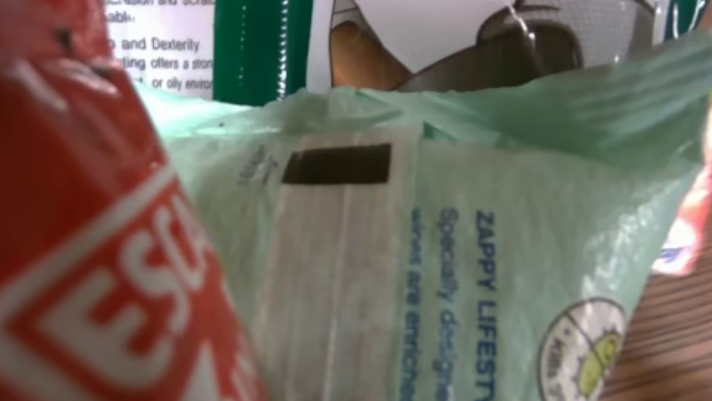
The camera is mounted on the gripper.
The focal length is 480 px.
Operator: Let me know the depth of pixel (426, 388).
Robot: 7.0cm
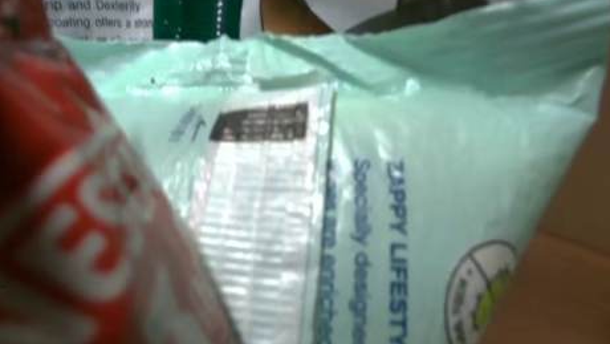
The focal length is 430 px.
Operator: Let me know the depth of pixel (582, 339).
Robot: 54.7cm
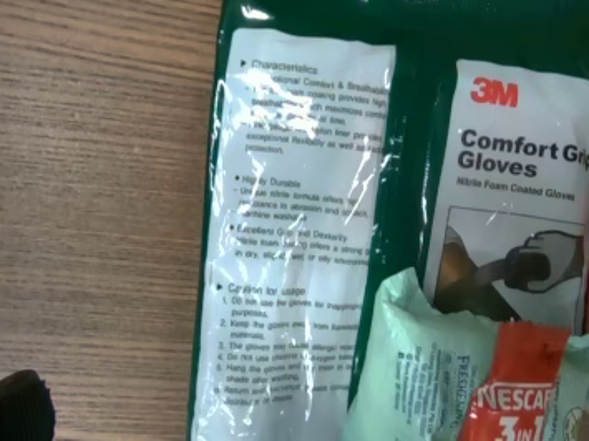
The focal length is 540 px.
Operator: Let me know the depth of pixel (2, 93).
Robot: 17.2cm
